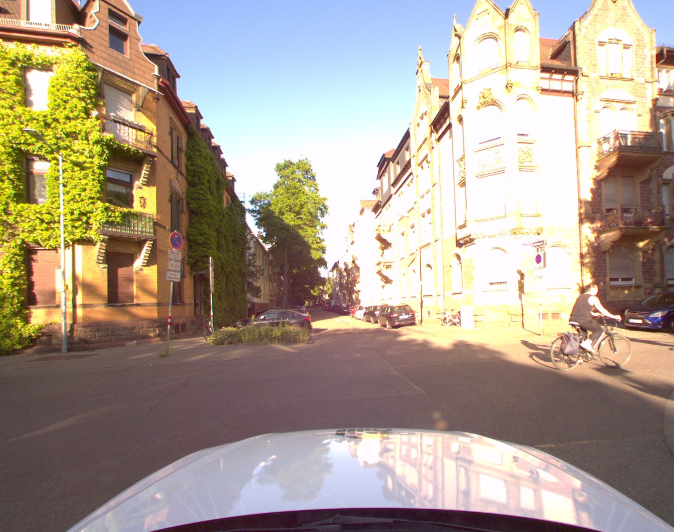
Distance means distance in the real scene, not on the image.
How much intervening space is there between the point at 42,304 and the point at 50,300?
0.98 ft

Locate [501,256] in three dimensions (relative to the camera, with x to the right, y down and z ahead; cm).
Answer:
(808, -44, 1658)

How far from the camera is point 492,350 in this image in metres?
9.16

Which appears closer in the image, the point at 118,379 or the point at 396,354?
the point at 118,379

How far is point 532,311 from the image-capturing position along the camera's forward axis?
15729mm

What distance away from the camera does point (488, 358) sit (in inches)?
317

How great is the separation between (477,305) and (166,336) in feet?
48.3

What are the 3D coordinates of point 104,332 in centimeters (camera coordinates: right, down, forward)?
(-887, 259, 1383)

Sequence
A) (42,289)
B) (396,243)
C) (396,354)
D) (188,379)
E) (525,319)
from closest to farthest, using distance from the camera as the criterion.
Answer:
(188,379)
(396,354)
(42,289)
(525,319)
(396,243)

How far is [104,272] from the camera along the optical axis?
14179 millimetres

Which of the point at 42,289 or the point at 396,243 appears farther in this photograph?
the point at 396,243

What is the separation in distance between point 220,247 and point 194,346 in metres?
13.3

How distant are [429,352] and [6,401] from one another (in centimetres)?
876

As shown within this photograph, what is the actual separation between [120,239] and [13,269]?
135 inches

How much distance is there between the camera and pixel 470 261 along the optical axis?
1775cm

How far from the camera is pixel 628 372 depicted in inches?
237

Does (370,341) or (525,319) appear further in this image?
(525,319)

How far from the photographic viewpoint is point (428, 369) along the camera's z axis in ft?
23.1

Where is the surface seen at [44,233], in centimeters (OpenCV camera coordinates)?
(-1032, -110, 1327)

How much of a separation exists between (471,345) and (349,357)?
4.05 meters

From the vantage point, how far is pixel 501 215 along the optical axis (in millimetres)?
16189

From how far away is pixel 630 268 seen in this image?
54.7ft

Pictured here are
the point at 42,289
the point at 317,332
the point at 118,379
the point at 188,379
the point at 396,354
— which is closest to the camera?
the point at 188,379
